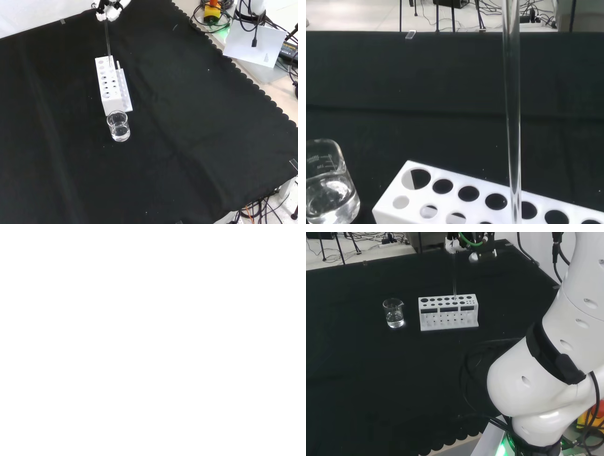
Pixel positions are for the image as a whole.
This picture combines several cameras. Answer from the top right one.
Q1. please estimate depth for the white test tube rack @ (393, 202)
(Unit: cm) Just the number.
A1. 32.7

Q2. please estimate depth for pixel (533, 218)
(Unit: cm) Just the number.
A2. 29.9

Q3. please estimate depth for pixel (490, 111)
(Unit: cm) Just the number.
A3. 57.8

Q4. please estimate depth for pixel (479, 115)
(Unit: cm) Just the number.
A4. 57.2

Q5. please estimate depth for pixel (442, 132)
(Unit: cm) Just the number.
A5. 54.2

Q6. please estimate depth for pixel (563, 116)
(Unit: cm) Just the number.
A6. 55.5

